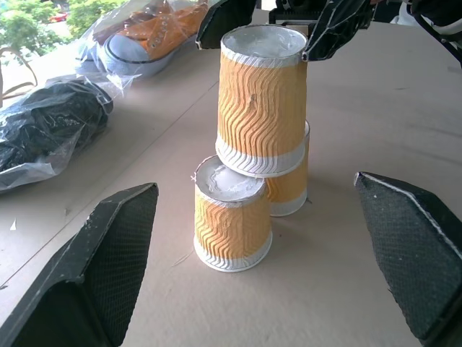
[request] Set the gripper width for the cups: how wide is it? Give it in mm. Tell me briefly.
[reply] 60 mm wide.
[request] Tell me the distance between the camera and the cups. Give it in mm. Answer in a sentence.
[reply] It's 183 mm away.
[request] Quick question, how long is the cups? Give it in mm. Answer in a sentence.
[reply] My estimate is 106 mm.
